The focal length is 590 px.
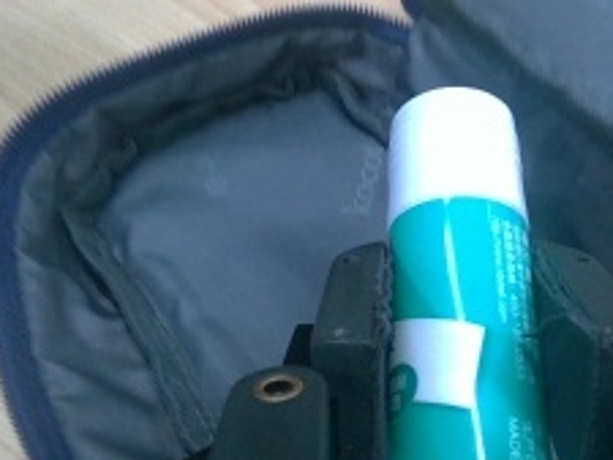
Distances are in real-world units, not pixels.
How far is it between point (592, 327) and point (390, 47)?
0.143 m

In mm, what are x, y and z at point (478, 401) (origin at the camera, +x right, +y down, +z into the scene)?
(23, 23, 75)

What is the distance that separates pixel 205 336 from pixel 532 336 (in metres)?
0.099

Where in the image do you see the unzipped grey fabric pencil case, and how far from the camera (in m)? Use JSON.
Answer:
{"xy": [243, 246], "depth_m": 0.176}

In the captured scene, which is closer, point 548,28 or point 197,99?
point 548,28

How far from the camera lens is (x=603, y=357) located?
65 millimetres

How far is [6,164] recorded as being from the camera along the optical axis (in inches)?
6.43

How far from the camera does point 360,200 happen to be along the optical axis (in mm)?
179

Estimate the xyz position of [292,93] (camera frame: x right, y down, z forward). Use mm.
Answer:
(-4, -46, 207)

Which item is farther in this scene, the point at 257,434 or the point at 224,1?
the point at 224,1

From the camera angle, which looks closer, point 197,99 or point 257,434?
point 257,434

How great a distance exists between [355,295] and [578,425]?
1.34 inches

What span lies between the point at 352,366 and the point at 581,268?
0.133 ft

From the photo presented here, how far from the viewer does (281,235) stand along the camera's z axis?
0.580 feet

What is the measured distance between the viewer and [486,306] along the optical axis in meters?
0.082

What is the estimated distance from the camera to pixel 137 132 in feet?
0.628

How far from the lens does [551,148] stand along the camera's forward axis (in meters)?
0.152

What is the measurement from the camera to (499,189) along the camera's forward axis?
0.095m

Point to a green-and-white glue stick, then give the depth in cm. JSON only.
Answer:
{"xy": [453, 270], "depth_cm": 8.6}
